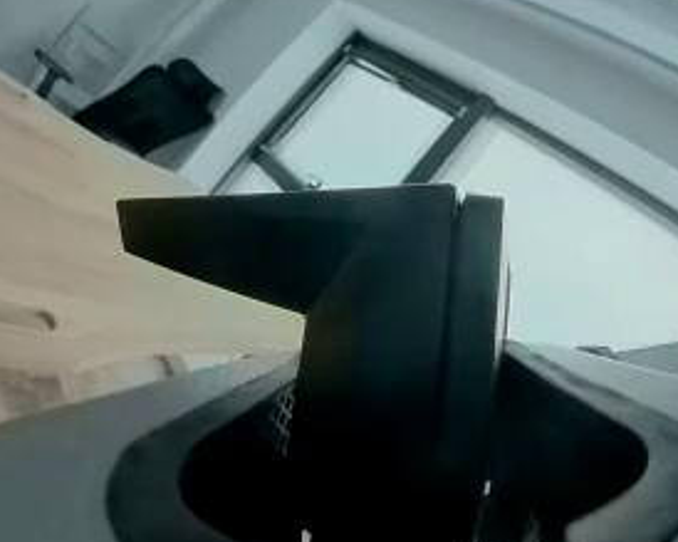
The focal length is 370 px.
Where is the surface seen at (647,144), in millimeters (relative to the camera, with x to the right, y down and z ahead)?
(1010, -362, 931)

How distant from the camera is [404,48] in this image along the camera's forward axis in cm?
159.7

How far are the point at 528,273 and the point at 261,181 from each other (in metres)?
1.408

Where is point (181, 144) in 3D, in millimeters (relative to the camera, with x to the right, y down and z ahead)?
(-836, -617, 1840)

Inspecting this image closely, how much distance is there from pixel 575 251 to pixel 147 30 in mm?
2765

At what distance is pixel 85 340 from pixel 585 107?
1.455m

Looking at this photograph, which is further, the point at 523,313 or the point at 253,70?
the point at 253,70

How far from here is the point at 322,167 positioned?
6.149ft

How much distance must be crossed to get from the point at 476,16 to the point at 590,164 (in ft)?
2.646

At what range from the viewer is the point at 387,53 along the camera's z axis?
68.46 inches

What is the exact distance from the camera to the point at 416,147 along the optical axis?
5.421 feet

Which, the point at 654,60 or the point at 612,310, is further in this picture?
the point at 612,310

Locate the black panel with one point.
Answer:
(397, 372)

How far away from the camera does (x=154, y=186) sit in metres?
0.987

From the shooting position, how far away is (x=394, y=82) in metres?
1.713

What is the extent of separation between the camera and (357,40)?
1.842 m

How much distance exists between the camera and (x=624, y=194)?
1.195 m

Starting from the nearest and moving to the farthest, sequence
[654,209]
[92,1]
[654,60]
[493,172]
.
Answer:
[654,60]
[654,209]
[493,172]
[92,1]
